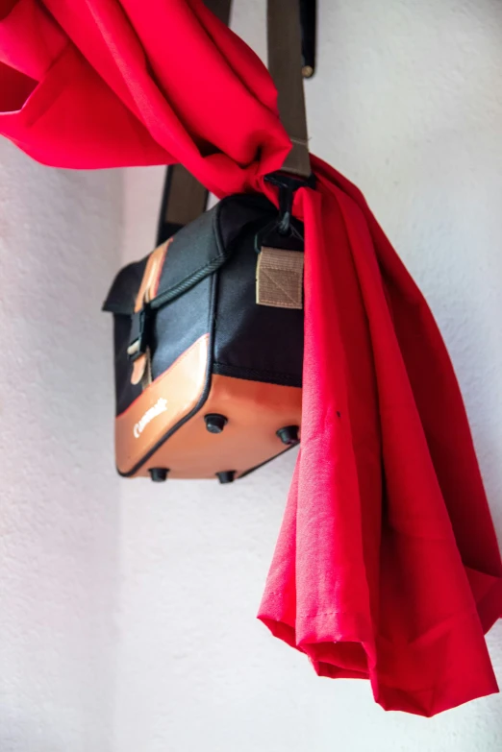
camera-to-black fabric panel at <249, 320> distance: 30 in
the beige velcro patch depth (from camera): 31 in
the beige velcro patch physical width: 2 in
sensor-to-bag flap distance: 32 in
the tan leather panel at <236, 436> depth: 32 in
